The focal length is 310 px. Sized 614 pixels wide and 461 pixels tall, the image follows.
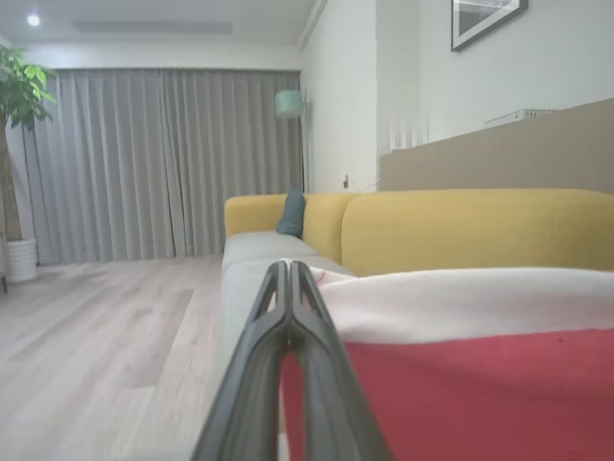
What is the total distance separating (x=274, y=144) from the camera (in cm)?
368.6

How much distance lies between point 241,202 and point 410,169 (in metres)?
1.621

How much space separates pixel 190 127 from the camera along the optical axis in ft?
11.302

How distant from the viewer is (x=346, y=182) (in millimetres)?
2409

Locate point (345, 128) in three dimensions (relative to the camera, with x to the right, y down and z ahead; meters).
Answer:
(0.281, -0.760, 2.388)

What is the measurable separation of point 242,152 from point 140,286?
1912mm

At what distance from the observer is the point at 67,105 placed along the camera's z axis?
312.7 centimetres

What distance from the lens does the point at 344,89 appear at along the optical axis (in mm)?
2383

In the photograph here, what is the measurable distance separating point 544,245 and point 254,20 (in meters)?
3.390

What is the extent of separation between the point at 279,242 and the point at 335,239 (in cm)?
45.2

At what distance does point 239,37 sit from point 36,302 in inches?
124.07

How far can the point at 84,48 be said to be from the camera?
3.077 m

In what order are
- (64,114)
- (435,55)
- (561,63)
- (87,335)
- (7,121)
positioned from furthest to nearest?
1. (64,114)
2. (7,121)
3. (435,55)
4. (87,335)
5. (561,63)

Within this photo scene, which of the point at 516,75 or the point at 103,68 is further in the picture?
the point at 103,68

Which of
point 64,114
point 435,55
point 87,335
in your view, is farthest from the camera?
point 64,114

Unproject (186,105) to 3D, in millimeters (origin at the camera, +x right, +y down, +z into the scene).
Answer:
(-1332, -1384, 3418)

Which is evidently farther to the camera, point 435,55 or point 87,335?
point 435,55

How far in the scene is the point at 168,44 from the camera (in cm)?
327.5

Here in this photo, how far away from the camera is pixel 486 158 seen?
1111mm

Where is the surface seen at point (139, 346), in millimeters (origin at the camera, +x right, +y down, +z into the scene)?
(-787, 545, 1387)

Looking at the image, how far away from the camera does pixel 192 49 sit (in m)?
3.340

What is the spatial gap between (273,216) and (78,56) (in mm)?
2672
